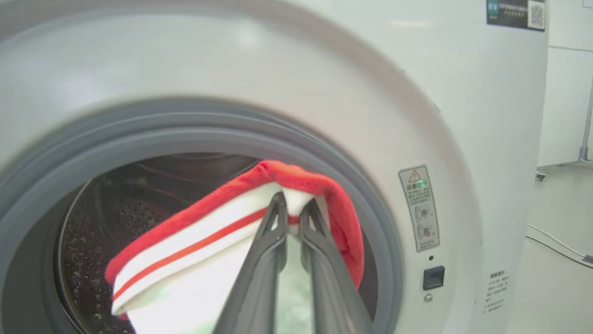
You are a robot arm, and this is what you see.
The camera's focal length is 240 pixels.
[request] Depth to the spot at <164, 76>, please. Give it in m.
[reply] 0.122 meters
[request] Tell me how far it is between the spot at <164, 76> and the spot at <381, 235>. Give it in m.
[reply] 0.176 meters
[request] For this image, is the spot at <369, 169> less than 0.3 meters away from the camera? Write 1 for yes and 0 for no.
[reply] 1
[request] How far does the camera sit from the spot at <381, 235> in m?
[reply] 0.181 meters
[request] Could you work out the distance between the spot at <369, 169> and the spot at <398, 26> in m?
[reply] 0.092 meters
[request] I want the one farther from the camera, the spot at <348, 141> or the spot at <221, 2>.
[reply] the spot at <348, 141>
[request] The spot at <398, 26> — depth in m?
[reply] 0.136 meters
